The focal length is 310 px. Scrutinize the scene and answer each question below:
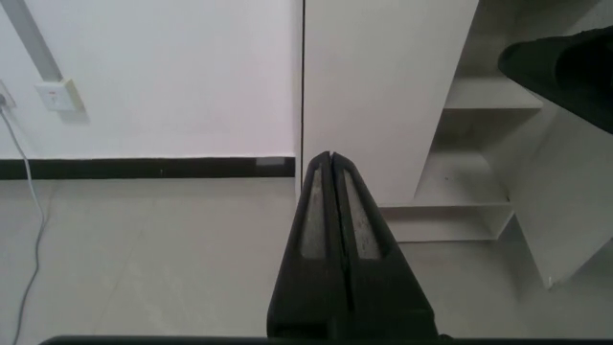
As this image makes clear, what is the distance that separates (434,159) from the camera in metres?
0.716

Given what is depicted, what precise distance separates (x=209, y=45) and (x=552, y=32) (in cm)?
62.6

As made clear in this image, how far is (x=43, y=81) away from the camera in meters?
0.642

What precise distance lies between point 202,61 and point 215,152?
0.223 meters

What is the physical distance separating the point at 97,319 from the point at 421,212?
70.3cm

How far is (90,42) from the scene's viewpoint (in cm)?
61.4

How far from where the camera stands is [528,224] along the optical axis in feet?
1.929

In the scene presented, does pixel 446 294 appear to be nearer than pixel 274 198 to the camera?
Yes

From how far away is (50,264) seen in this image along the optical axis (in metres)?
0.633

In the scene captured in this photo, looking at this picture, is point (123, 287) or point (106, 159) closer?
point (123, 287)

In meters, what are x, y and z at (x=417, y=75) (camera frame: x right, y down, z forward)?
(0.163, -0.144, 0.445)

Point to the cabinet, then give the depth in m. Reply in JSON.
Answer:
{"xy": [383, 96], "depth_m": 0.462}

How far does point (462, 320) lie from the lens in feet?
1.909

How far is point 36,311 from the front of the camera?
565 mm

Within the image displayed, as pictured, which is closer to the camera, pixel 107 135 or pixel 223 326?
pixel 223 326

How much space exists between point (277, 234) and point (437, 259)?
35.9 centimetres

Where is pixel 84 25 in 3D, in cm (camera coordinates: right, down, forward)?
(-42.4, -29.0, 59.6)

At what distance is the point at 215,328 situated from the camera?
0.551m
